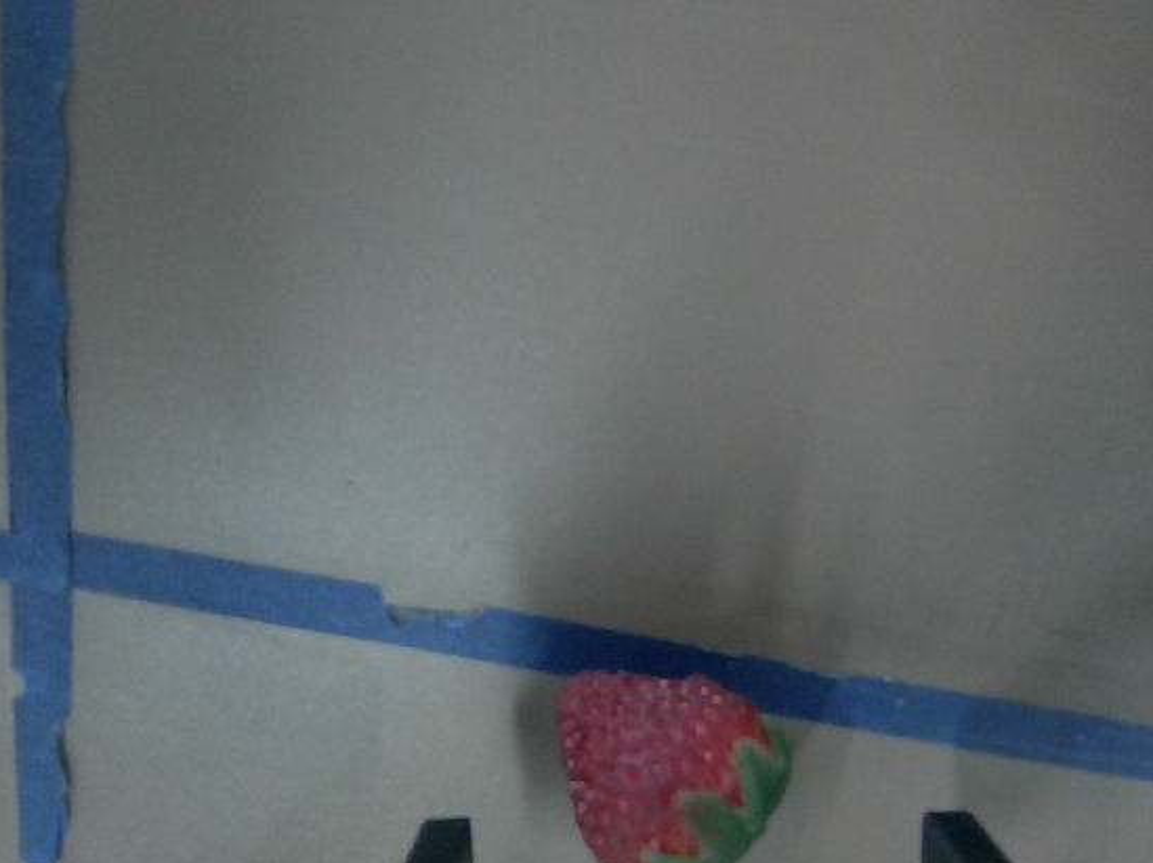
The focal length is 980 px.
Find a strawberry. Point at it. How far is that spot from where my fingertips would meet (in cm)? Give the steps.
Where the fingertips would meet: pixel (695, 858), depth ≈ 16.0 cm
Strawberry: pixel (675, 767), depth ≈ 13.1 cm
Forward = object depth − fingertip depth = 13.1 − 16.0 = -2.9 cm
Right of the fingertips ≈ -0.5 cm
Down from the fingertips ≈ -2.3 cm
Total distance = √(forward² + right² + down²) = √((-2.9)² + (-0.5)² + (-2.3)²) = 3.7 cm
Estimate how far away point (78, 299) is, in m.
0.139
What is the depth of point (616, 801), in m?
0.133
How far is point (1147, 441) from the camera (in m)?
0.139
